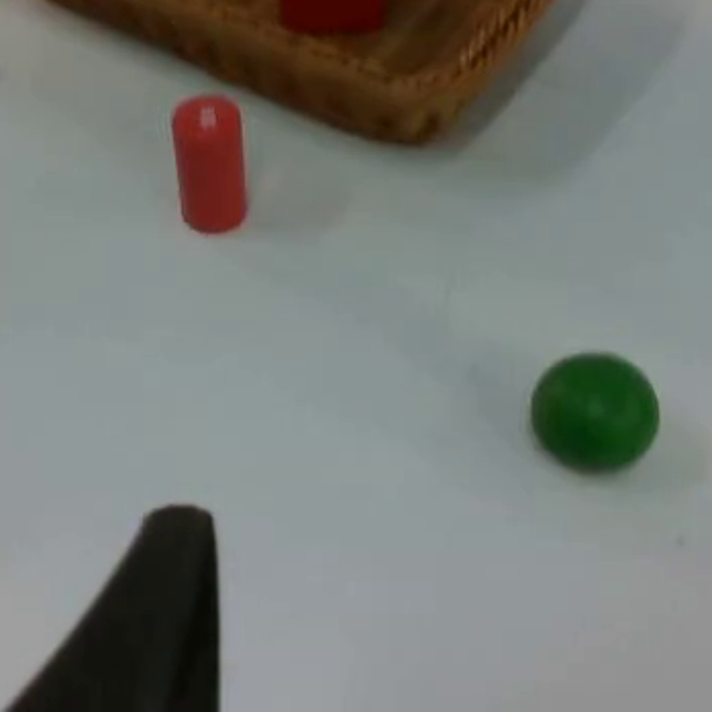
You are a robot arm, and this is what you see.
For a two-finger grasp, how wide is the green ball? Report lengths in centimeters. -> 4.4 cm.
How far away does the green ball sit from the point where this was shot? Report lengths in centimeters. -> 43.7 cm.
